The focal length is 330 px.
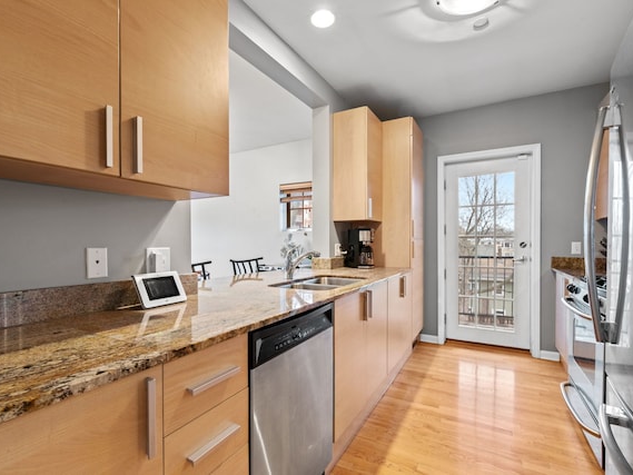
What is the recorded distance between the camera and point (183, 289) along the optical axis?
1.40 m

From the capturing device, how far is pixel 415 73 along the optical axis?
107 inches

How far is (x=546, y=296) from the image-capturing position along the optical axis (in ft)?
10.3

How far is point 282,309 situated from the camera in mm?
1249

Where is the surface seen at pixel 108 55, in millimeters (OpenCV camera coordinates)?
(-586, -513, 898)

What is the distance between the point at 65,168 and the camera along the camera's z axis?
83cm

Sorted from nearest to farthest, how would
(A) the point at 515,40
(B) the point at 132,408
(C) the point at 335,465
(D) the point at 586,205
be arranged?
(B) the point at 132,408 → (D) the point at 586,205 → (C) the point at 335,465 → (A) the point at 515,40

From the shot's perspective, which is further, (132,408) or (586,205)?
(586,205)

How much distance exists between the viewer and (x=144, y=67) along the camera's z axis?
39.1 inches

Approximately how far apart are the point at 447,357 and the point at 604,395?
7.16 ft

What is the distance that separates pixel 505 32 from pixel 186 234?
2.42 meters

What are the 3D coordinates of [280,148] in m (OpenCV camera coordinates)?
(-0.55, -1.36, 4.95)

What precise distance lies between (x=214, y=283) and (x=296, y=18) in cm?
173

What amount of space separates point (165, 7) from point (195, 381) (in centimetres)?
117

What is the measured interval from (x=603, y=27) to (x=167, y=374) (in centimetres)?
312

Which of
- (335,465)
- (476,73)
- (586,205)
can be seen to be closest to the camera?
(586,205)

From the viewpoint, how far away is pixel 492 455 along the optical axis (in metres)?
1.76

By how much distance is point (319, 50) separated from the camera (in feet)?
7.75

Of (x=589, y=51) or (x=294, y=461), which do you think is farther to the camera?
(x=589, y=51)

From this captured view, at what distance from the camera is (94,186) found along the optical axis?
43.4 inches

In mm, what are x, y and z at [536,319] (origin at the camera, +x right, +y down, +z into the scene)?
(2092, 783, 3163)

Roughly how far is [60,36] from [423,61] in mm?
2439

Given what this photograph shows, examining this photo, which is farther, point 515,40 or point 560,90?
point 560,90
